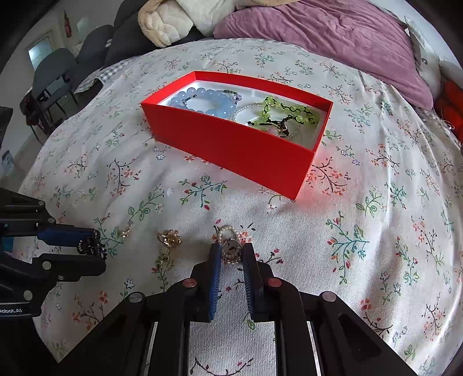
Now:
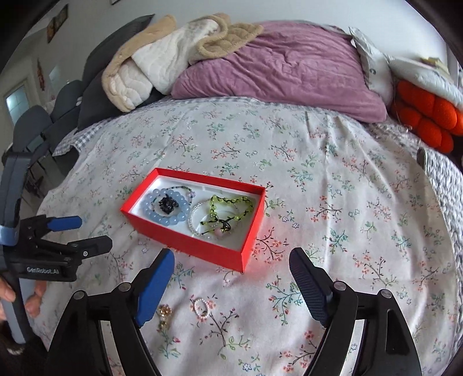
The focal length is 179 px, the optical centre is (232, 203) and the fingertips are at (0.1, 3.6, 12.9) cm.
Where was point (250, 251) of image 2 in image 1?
[306, 174]
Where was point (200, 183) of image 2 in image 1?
[248, 88]
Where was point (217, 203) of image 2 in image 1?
[271, 108]
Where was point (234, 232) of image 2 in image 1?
[293, 138]
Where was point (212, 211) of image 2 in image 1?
[264, 112]
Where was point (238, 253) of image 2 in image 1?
[309, 151]
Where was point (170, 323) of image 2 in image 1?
[175, 259]
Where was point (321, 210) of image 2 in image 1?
[381, 156]
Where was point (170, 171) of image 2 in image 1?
[212, 74]
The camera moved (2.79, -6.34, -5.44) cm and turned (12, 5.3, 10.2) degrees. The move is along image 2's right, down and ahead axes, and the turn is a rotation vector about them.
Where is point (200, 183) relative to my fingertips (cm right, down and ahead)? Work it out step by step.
Same point in image 1: (248, 88)
Lens distortion: too large to triangulate
Depth ≈ 24.9 cm
Right of the camera = (x - centre x) · depth / focal length = (200 - 232) · 24.9 / 179 = -4.5 cm
Down from the camera = (y - centre y) · depth / focal length = (183 - 203) · 24.9 / 179 = -2.8 cm
Offset = (right, down, depth) - fingertips = (-4.5, -2.8, 24.9) - (0.1, 3.6, 12.9) = (-4.6, -6.4, 12.0) cm
Between the fingers? no
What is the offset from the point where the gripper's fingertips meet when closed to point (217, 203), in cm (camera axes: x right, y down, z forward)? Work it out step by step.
Same point in image 1: (271, 108)
Lens distortion: too large to triangulate
Depth ≈ 22.9 cm
Right of the camera = (x - centre x) · depth / focal length = (217 - 232) · 22.9 / 179 = -1.9 cm
Down from the camera = (y - centre y) · depth / focal length = (203 - 203) · 22.9 / 179 = 0.0 cm
Offset = (right, down, depth) - fingertips = (-1.9, 0.0, 22.9) - (0.1, 3.6, 12.9) = (-2.0, -3.6, 10.0) cm
Between the fingers? no
